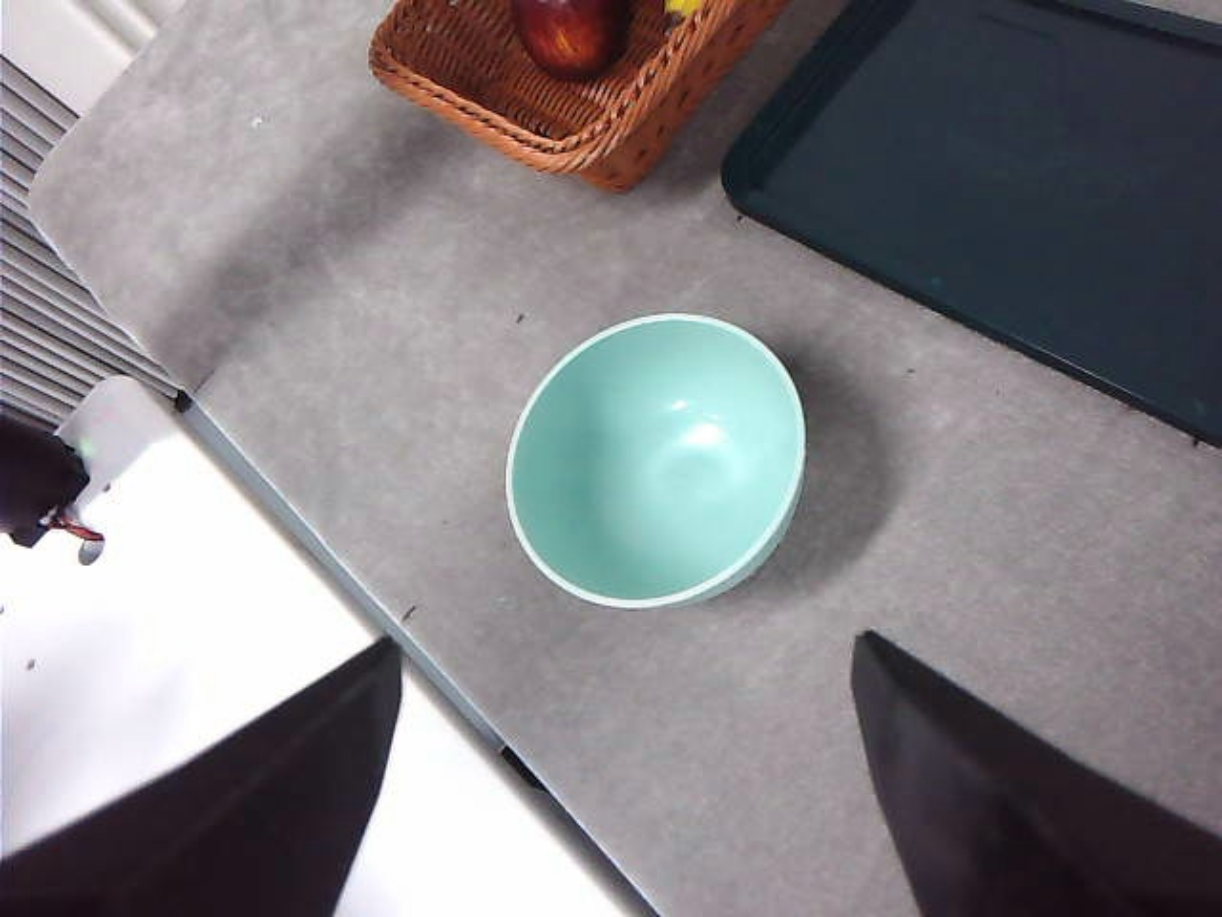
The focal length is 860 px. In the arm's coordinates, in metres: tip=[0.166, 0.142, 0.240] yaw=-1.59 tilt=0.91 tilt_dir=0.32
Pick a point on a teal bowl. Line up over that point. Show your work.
Teal bowl: at (659, 444)
Where the gripper would land: (869, 804)
Offset right in the picture ≈ -0.069 m
Offset up in the picture ≈ 0.145 m
Picture right, in the arm's axes = (cos(yaw), sin(yaw)) = (cos(-1.59), sin(-1.59)) = (-0.019, -1.000)
Picture up, in the arm's axes = (-sin(yaw), cos(yaw)) = (1.000, -0.019)
Move = offset right * picture right + offset up * picture up = -0.069 * (-0.019, -1.000) + 0.145 * (1.000, -0.019) = (0.146, 0.066) m
Goal = tip + move = (0.166, 0.142) + (0.146, 0.066) = (0.312, 0.208) m
Distance to move = sqrt(0.146^2 + 0.066^2) = 0.160 m
Lined up before the move (within 0.02 m)? 0.160 >= 0.02, so no
